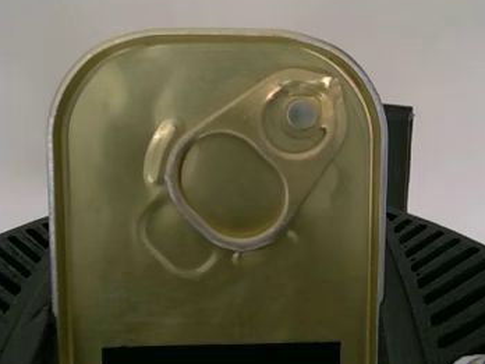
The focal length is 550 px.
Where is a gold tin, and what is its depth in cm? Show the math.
Location: (218, 301)
Edge pixels: (55, 274), (379, 274)
Span in the image = 379 - 55 = 324 px
Real span ≈ 5.5 cm
Distance from the camera = focal length * real span / span in the image = 550 * 5.5 / 324 = 9.3 cm
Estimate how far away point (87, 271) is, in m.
0.090
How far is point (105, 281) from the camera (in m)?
0.090
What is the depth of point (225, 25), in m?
0.231
